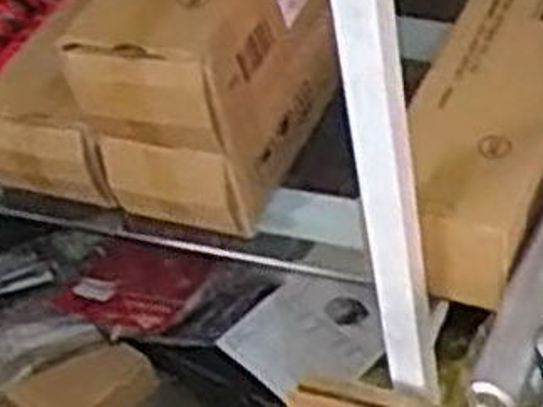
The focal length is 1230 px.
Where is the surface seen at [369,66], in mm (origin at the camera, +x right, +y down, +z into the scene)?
(55, -77, 683)

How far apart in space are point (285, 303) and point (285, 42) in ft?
1.398

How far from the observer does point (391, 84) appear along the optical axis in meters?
0.698

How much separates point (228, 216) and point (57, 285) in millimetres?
441

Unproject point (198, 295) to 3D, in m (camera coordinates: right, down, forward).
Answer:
(-0.070, 0.090, 1.244)

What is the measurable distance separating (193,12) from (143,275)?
484 mm

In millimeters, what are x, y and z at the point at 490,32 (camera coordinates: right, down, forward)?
(159, -124, 881)

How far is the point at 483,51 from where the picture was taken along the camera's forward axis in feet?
2.853

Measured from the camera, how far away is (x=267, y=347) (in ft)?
4.107

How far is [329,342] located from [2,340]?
0.316 meters

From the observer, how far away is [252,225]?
88.4cm

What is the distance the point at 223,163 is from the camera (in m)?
0.853

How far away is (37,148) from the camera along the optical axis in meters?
0.926

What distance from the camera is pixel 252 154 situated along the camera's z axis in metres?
0.855

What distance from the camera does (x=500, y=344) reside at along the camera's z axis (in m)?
0.755

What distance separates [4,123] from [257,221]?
8.01 inches

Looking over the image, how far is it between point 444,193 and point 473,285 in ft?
0.209

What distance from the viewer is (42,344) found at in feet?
4.107
